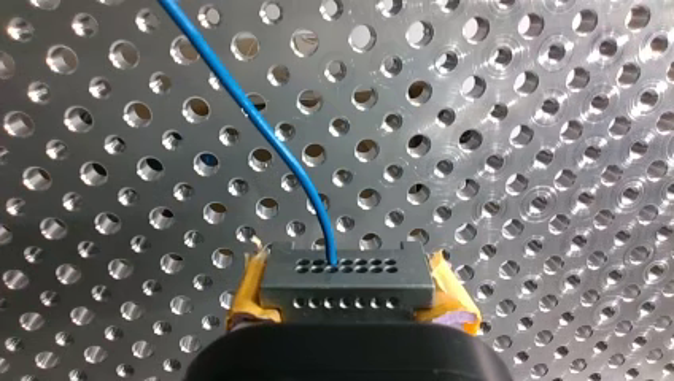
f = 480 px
Operator: In this image, is pixel (595, 275) over 30 centimetres away from the camera? True or false?
Robot: false
Operator: what is the distance from camera to pixel (369, 135) minus the distance to pixel (466, 342)
Report lengths in centimeters.
Robot: Pixel (369, 135) sits 9.5 centimetres further back.
Operator: Based on this photo, what's the distance between pixel (466, 342) and pixel (126, 121)? Report lengths in centimeters.
Robot: Around 13.9 centimetres, point to point.
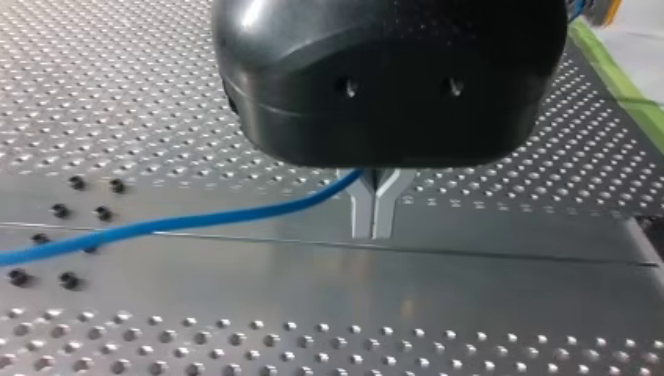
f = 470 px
Operator: In this image, is pixel (519, 243) over 58 centimetres away from the camera? True or false?
Robot: false
Operator: what is the distance from camera to pixel (36, 140) minus the distance to pixel (221, 216)
Report lengths in centimeters.
Robot: Pixel (36, 140) sits 5.3 centimetres further back.
Operator: Based on this photo, what's the distance between pixel (638, 148) and pixel (519, 243)? Report lengths in centimeters.
Robot: Around 22.4 centimetres, point to point.
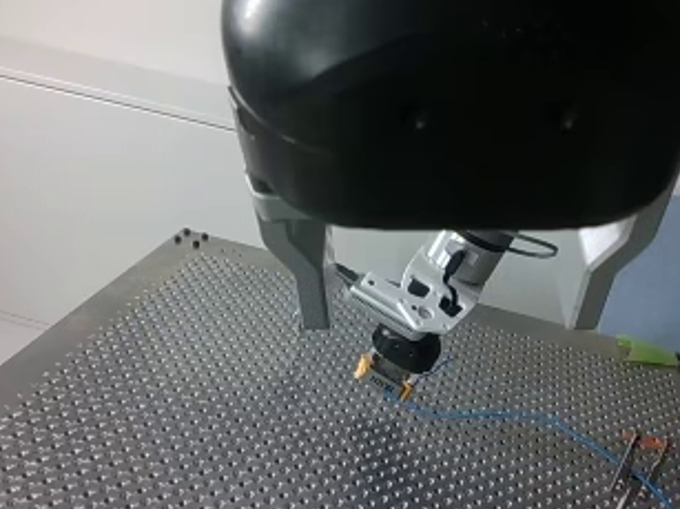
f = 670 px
Operator: In this image, is pixel (497, 417) over 40 centimetres away from the camera? True or false?
Robot: true
Operator: Based on this photo, what's the distance between pixel (333, 483) and pixel (335, 330)? Report lengths in centimeters.
Robot: Around 27.0 centimetres, point to point.
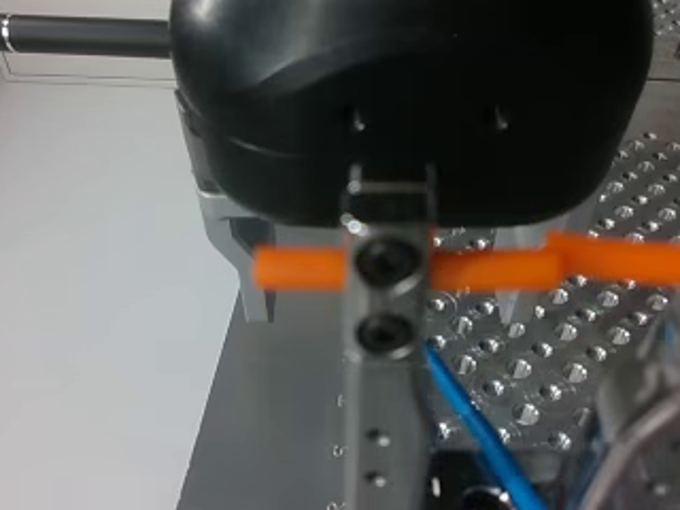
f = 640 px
Operator: In this image, is pixel (47, 364) over 200 centimetres away from the camera? True or false?
Robot: false
Operator: Based on this photo, what's the distance between pixel (26, 81) and pixel (659, 230)? Report lengths in centimeters.
Robot: Around 185.0 centimetres, point to point.
